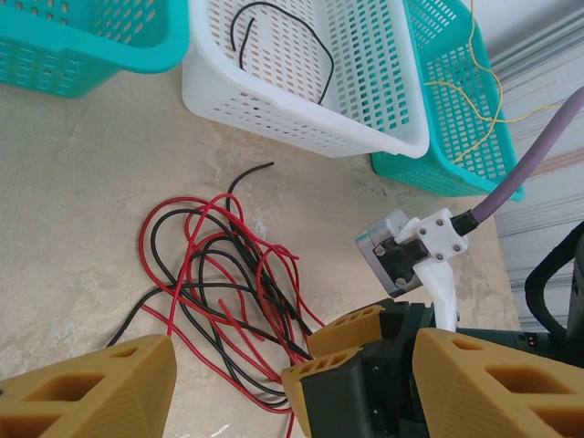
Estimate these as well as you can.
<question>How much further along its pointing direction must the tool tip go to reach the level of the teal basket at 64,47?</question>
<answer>107 millimeters.</answer>
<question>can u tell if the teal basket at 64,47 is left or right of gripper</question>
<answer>Left.</answer>
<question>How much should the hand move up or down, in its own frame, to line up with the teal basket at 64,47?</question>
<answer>71 millimeters up.</answer>
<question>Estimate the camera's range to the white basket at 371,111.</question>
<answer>408 millimeters.</answer>
